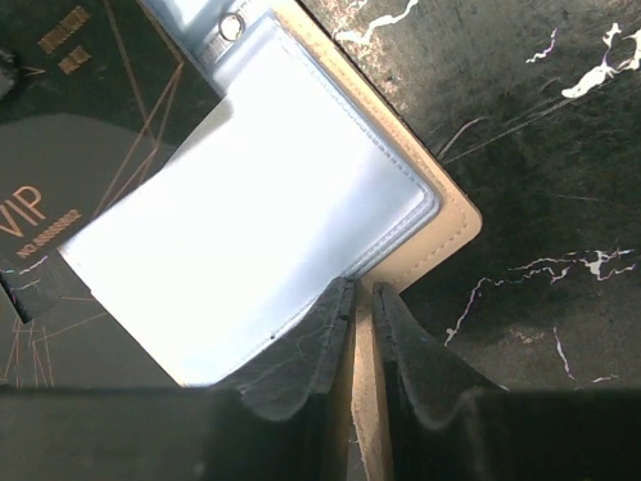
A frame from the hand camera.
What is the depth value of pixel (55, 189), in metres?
approximately 0.156m

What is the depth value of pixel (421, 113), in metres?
approximately 0.134m

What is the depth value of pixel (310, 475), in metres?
approximately 0.062m

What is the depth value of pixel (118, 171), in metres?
approximately 0.152m

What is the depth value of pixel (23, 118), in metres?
approximately 0.145m

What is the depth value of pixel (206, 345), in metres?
approximately 0.171m

